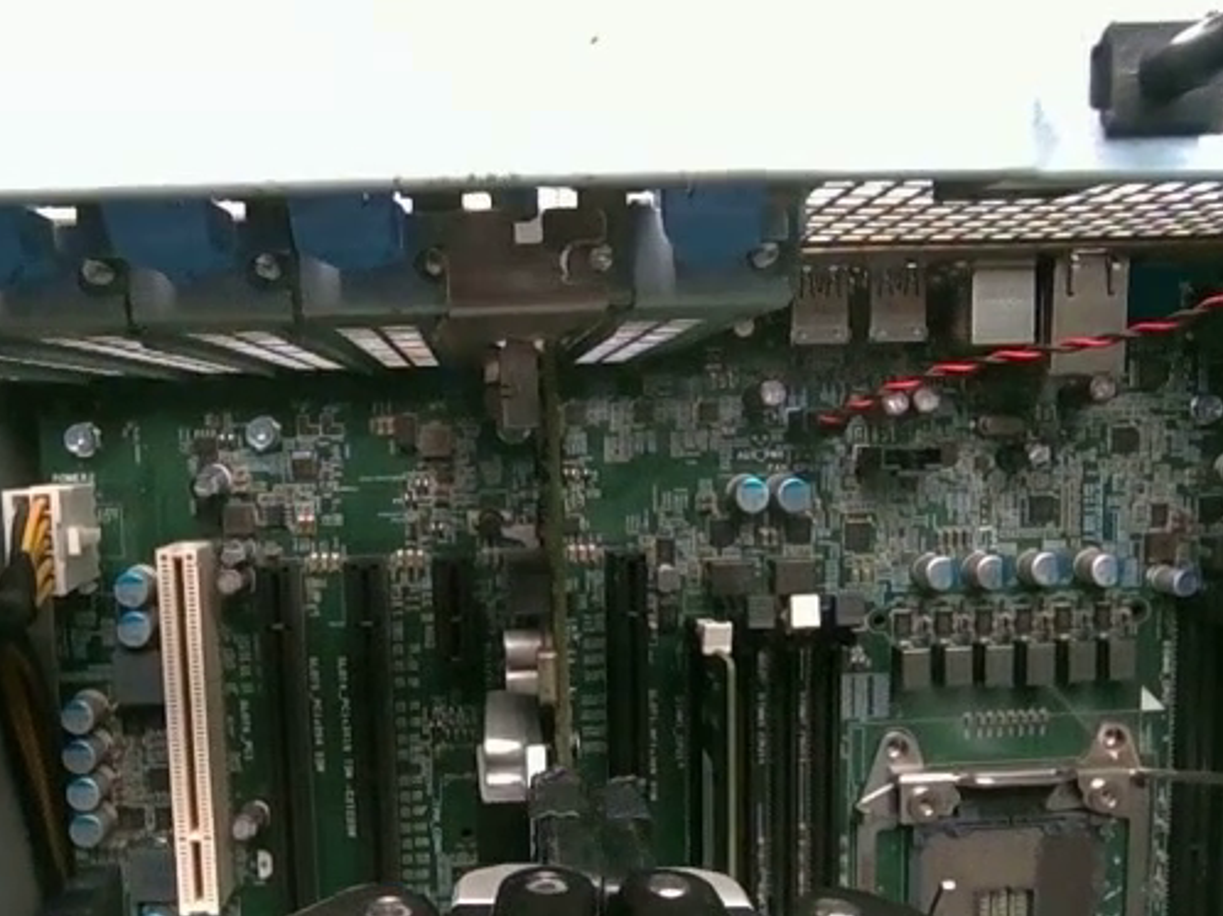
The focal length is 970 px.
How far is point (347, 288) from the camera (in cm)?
11.8
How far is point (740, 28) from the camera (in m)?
0.08
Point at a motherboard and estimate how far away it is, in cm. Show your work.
Location: (870, 649)
Edge pixels: (57, 605), (1177, 632)
Span in the image = sqrt((1177 - 57)^2 + (632 - 605)^2) = 1120 px
Actual span ≈ 27.5 cm
Depth = focal length * actual span / span in the image = 970 * 27.5 / 1120 = 23.8 cm
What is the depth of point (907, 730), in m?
0.24
